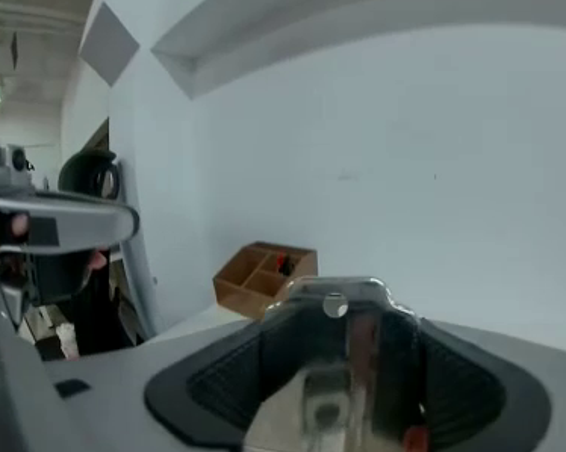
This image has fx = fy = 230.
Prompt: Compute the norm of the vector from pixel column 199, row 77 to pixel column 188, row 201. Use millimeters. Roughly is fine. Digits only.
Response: 425

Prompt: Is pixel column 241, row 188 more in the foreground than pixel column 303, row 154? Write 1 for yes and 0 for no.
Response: 0

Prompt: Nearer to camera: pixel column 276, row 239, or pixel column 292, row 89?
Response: pixel column 292, row 89

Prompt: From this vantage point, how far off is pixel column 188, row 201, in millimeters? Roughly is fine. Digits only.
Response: 799

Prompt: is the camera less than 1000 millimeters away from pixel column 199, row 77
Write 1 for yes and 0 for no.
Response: 1

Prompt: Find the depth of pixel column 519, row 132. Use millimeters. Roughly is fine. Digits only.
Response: 233

